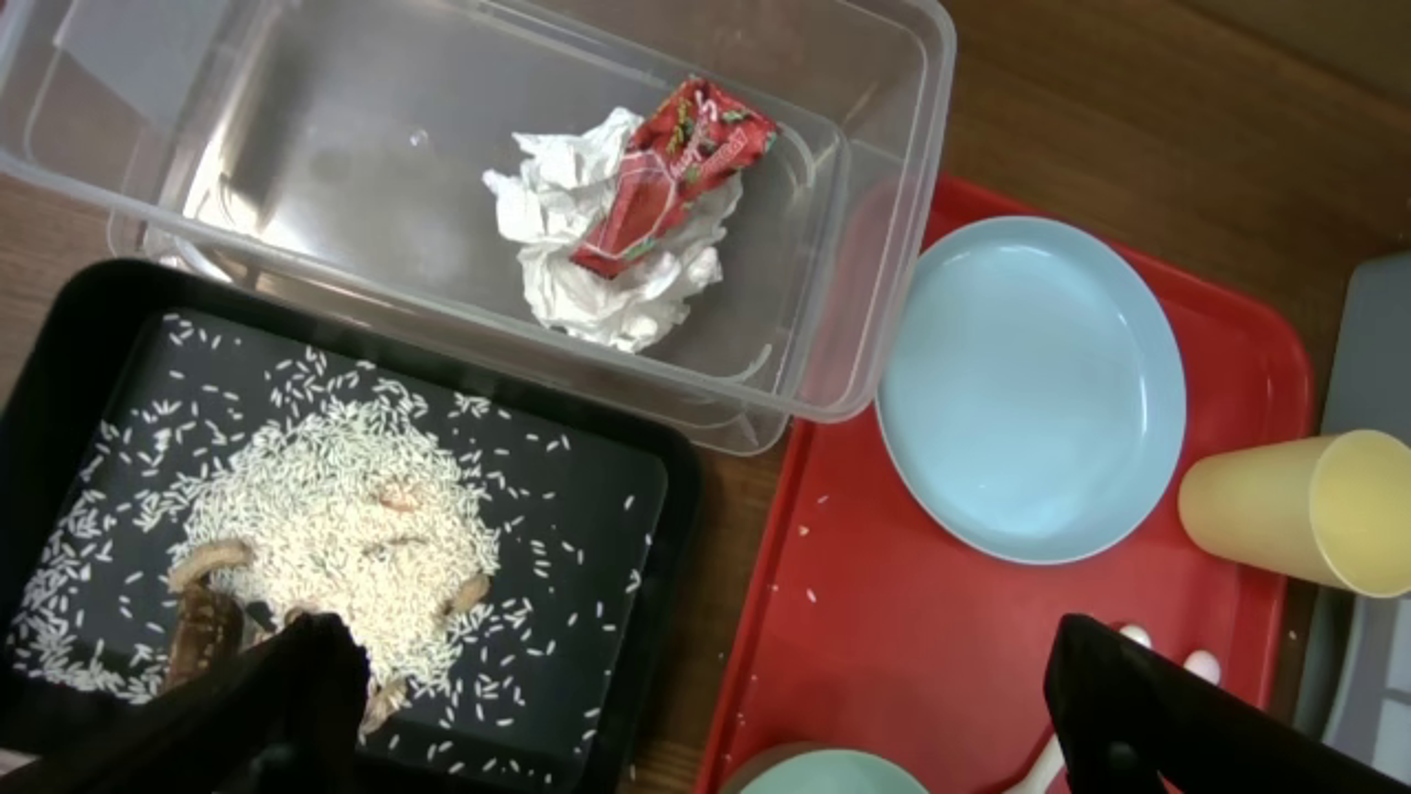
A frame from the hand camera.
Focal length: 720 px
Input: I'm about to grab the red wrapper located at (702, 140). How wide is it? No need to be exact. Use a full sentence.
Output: In reality, the red wrapper located at (702, 140) is 0.04 m wide.
